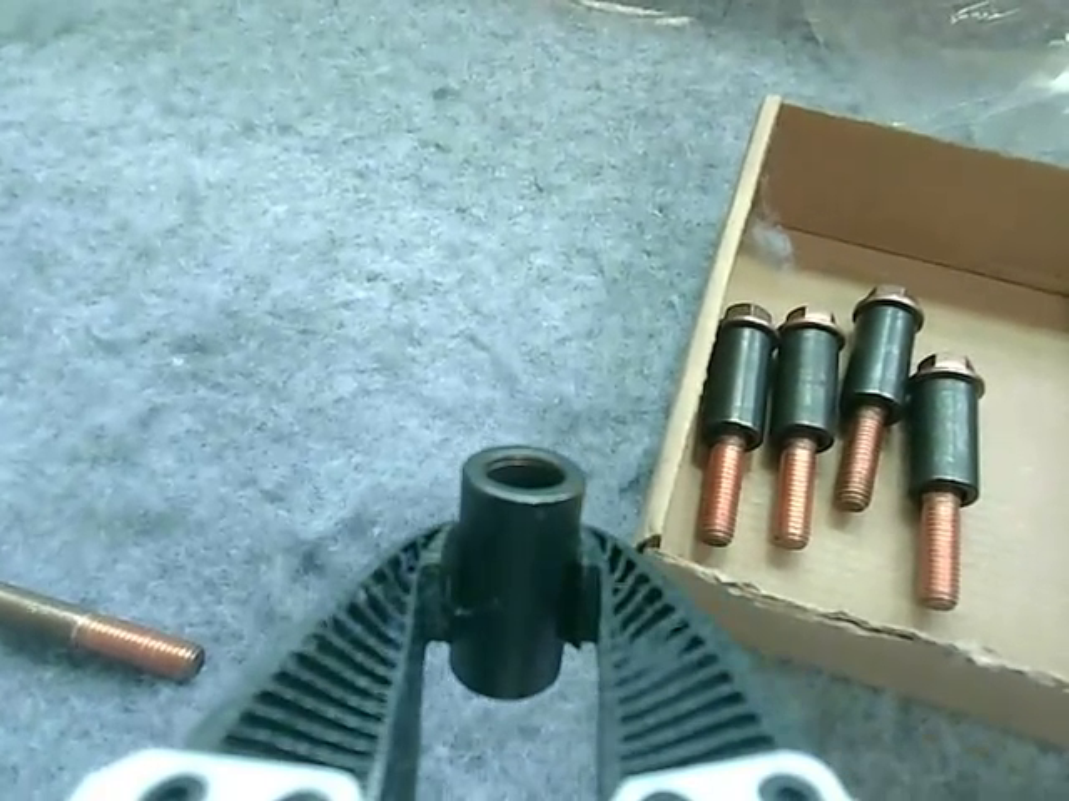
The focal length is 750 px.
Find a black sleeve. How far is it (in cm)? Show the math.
Location: (515, 576)
Edge pixels: (508, 700), (516, 446)
Size in the image = √((516 - 508)² + (700 - 446)²) = 254 px
True size ≈ 4.1 cm
Depth = focal length · true size / size in the image = 750 · 4.1 / 254 = 12.1 cm
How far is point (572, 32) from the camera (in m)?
0.325
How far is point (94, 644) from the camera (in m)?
0.182
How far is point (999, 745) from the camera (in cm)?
18.3
